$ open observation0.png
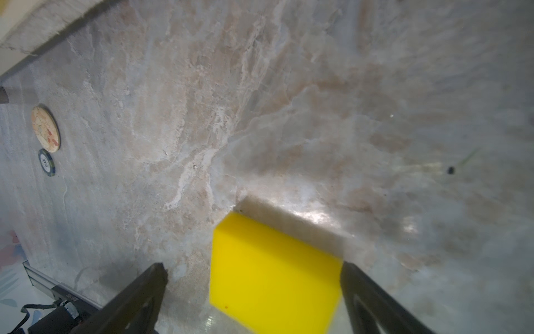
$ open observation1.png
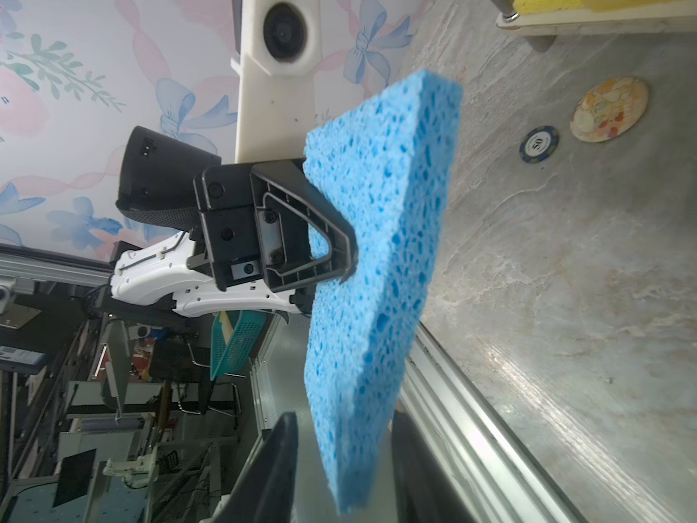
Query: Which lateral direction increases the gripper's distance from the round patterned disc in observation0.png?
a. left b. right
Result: b.
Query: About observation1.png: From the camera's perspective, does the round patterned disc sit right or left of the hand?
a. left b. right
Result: b.
